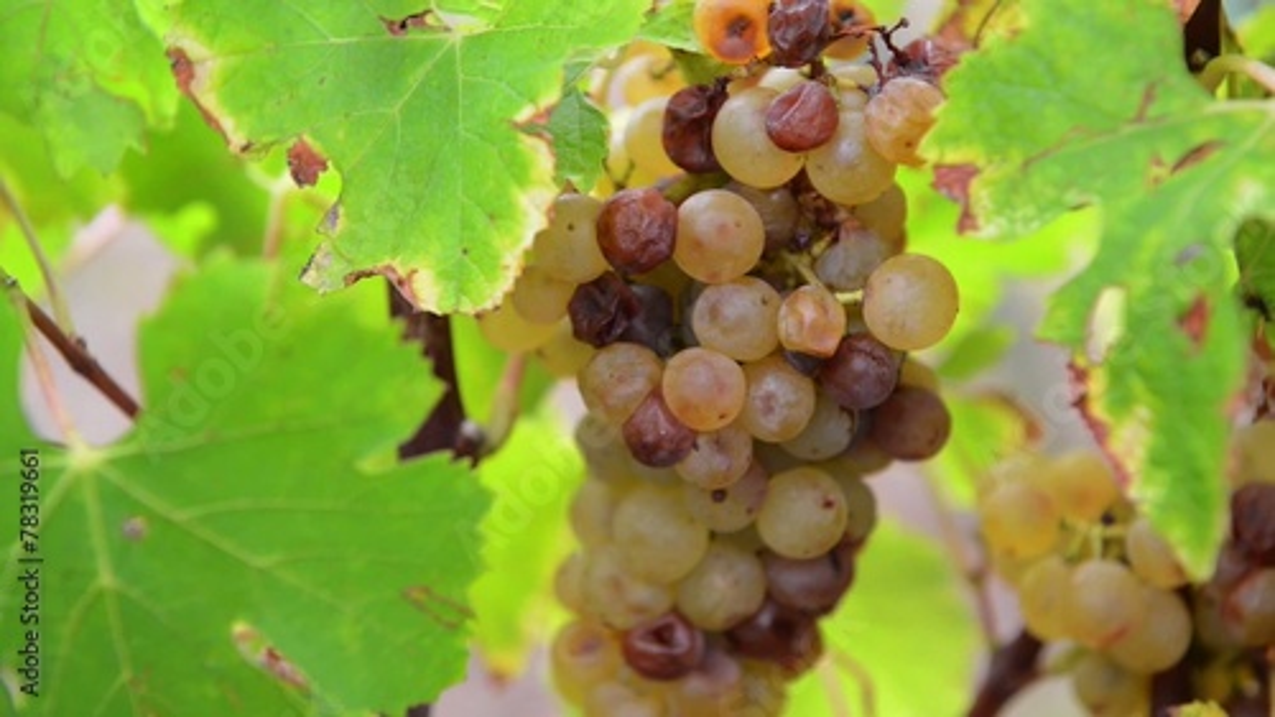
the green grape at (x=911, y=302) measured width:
0.015 metres
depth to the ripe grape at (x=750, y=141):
0.389 metres
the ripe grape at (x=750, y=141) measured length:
0.015 metres
